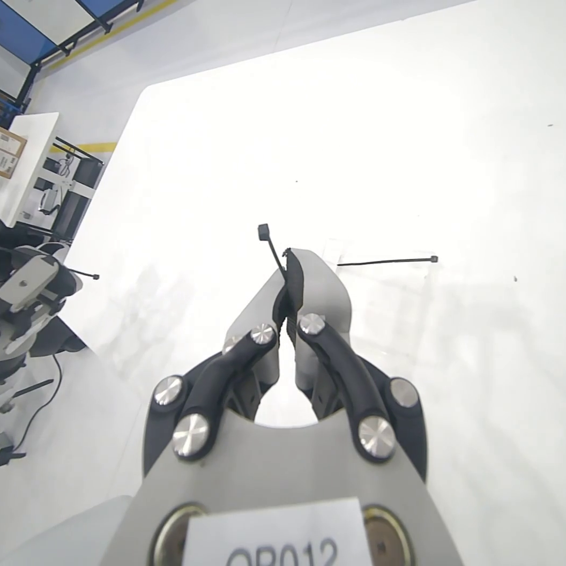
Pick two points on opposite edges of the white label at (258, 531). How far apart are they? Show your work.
True size: about 3.3 cm
Opposite edges: (187, 531), (364, 531)
Size in pixels = 364 - 187 = 177 px
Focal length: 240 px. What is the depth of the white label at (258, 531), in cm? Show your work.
Distance from the camera = focal length * true size / size in pixels = 240 * 3.3 / 177 = 4.5 cm
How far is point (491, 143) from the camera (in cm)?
22.3
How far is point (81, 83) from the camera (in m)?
2.65
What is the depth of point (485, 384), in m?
0.19
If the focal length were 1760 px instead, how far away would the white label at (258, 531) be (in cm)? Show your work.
Distance from the camera = focal length * true size / size in pixels = 1760 * 3.3 / 177 = 32.8 cm
